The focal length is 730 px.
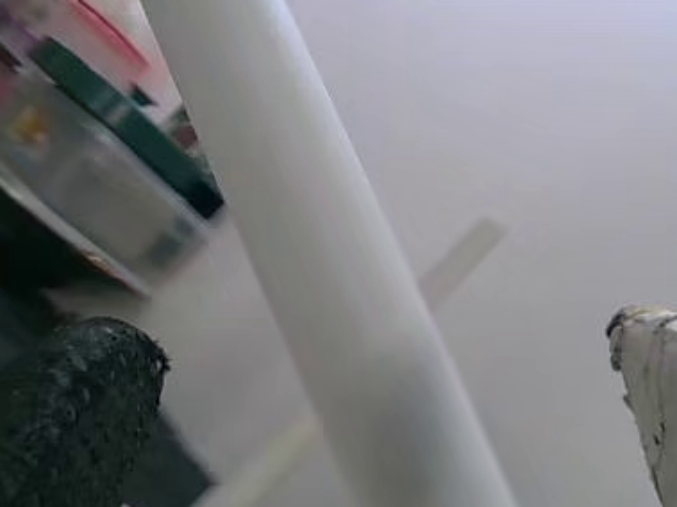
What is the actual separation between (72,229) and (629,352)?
839mm

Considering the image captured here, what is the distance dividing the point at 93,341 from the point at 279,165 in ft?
0.21

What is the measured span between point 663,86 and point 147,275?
0.70 metres

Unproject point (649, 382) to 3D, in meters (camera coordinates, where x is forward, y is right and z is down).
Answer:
(0.091, 0.039, 0.016)

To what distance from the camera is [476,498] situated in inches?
4.58

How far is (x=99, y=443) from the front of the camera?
7.7cm

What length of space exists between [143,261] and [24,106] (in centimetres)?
23.8

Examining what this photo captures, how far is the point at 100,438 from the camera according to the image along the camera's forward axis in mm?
78

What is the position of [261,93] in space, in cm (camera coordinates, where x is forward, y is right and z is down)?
(14.3, -1.5, -3.1)

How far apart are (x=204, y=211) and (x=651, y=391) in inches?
36.01

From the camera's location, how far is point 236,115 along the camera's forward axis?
0.474 feet

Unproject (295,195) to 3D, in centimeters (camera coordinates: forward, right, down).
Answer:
(13.8, -0.8, -1.1)

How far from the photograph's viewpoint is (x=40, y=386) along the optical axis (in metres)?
0.07

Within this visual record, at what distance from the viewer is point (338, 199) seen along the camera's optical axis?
0.453 ft

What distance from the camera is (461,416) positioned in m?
0.12

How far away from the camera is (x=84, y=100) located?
85.5cm

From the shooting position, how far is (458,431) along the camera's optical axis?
0.385 ft

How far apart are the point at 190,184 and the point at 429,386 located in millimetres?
865
